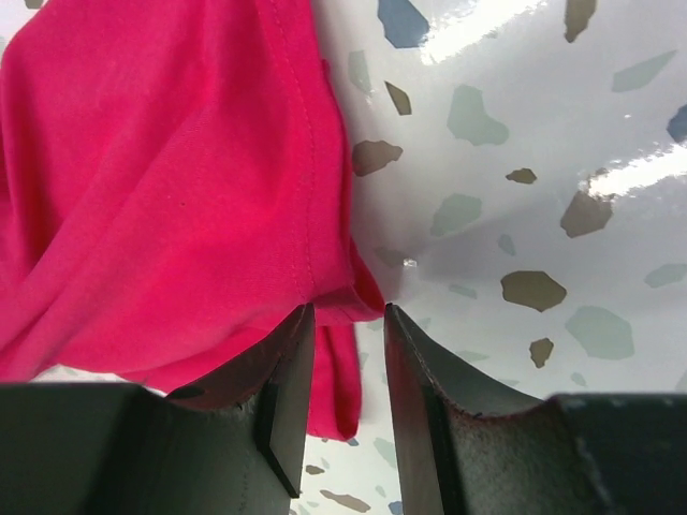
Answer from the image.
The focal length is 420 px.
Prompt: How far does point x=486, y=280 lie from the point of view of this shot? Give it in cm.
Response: 15.3 cm from the camera.

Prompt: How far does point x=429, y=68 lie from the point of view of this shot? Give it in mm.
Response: Maybe 131 mm.

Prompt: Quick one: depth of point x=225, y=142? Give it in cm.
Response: About 15.3 cm from the camera.

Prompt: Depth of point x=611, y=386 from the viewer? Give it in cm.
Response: It's roughly 15.1 cm from the lens.

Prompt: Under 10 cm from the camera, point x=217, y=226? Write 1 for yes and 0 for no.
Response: 0

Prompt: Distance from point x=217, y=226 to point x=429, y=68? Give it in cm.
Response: It's about 10.4 cm.

